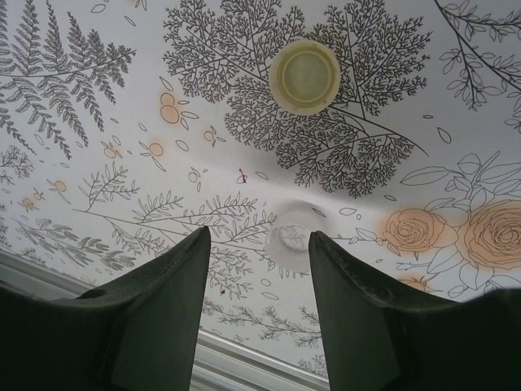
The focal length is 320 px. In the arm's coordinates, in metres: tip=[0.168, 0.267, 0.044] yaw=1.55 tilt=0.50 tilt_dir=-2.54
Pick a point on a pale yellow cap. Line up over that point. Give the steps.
Pale yellow cap: at (304, 76)
Going straight down, the gripper lands at: (278, 202)
Error right in the image ~ 0.012 m
Error up in the image ~ 0.067 m
Image right, in the arm's axes = (cos(yaw), sin(yaw)) = (cos(1.55), sin(1.55)) = (0.021, 1.000)
Image up, in the arm's axes = (-sin(yaw), cos(yaw)) = (-1.000, 0.021)
Move = error right * image right + error up * image up = 0.012 * (0.021, 1.000) + 0.067 * (-1.000, 0.021) = (-0.067, 0.013) m
New position = tip + move = (0.168, 0.267) + (-0.067, 0.013) = (0.101, 0.280) m
Length of the move = sqrt((-0.067)**2 + 0.013**2) = 0.068 m
Already lined up (within 0.02 m)? 0.068 >= 0.02, so no
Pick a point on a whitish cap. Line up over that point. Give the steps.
Whitish cap: at (289, 236)
Going straight down, the gripper lands at: (278, 202)
Error right in the image ~ 0.007 m
Error up in the image ~ -0.022 m
Image right, in the arm's axes = (cos(yaw), sin(yaw)) = (cos(1.55), sin(1.55)) = (0.021, 1.000)
Image up, in the arm's axes = (-sin(yaw), cos(yaw)) = (-1.000, 0.021)
Move = error right * image right + error up * image up = 0.007 * (0.021, 1.000) + (-0.022) * (-1.000, 0.021) = (0.022, 0.007) m
New position = tip + move = (0.168, 0.267) + (0.022, 0.007) = (0.190, 0.274) m
Length of the move = sqrt(0.022**2 + 0.007**2) = 0.023 m
Already lined up (within 0.02 m)? 0.023 >= 0.02, so no
